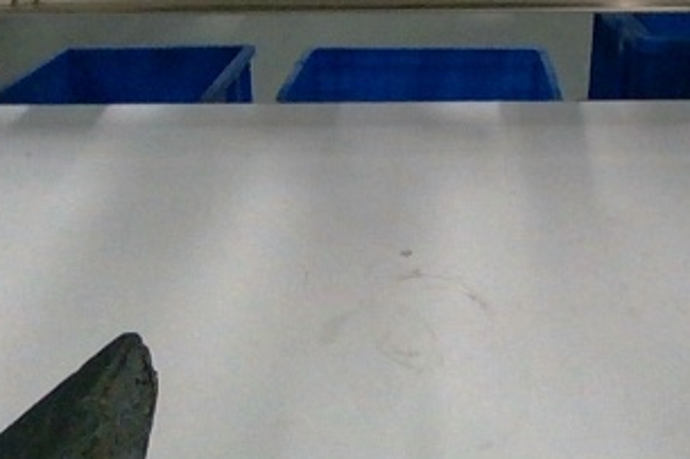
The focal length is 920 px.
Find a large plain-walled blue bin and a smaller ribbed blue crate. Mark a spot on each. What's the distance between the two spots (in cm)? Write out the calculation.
Large plain-walled blue bin: pixel (114, 73), depth ~ 156.5 cm
Smaller ribbed blue crate: pixel (376, 73), depth ~ 156.2 cm
Difference across the image ~ 45.0 cm
Depth difference = 156.5 - 156.2 = 0.3 cm
Straight-line distance = sqrt(difference across the image**2 + depth difference**2) = sqrt(45.0**2 + 0.3**2) = 45.0 cm
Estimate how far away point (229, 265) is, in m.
0.464
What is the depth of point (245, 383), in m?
0.390
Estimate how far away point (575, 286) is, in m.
0.449
